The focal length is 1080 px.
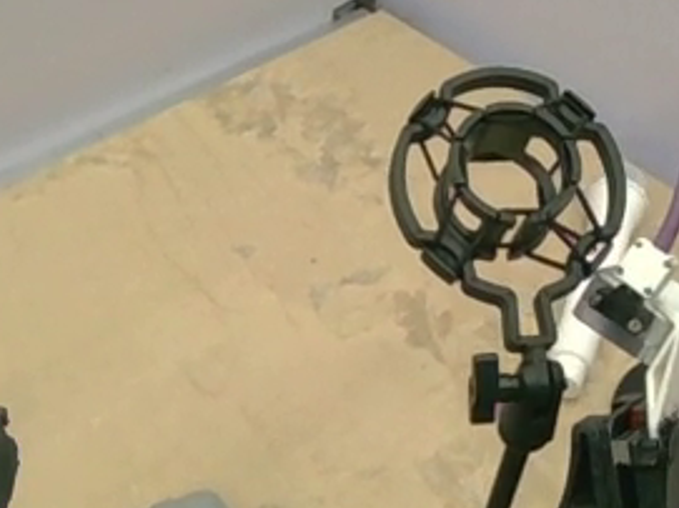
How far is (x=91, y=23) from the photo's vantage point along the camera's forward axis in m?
0.889

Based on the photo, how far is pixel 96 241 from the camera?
0.836 metres

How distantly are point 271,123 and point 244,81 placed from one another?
6.7cm

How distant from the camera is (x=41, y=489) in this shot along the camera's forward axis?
26.65 inches

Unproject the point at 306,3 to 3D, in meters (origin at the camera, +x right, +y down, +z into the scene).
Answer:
(-0.031, -0.247, 1.070)

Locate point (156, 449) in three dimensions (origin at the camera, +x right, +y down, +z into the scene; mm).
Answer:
(-118, 127, 705)

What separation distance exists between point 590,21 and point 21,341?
556 millimetres

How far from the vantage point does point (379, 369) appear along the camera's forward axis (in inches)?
30.09

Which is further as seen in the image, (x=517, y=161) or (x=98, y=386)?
(x=98, y=386)

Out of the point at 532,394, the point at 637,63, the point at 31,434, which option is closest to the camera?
the point at 532,394

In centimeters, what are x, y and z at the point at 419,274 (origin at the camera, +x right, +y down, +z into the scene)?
(6.3, 1.6, 83.7)

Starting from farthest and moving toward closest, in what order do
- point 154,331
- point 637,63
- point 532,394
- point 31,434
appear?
point 637,63 > point 154,331 > point 31,434 > point 532,394

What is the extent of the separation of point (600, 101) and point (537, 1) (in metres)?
0.109

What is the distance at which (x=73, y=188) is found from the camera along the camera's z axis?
87.8cm

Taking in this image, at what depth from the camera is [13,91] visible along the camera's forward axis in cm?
87.1

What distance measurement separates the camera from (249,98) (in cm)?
98.1

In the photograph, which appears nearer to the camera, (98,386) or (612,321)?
(612,321)

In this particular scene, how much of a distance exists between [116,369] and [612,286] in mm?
428

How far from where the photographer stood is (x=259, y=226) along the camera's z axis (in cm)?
86.1

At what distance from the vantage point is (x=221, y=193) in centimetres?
88.5

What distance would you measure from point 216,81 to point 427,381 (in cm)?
38.2

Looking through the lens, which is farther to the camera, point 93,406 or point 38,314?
point 38,314

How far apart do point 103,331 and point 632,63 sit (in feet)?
1.671
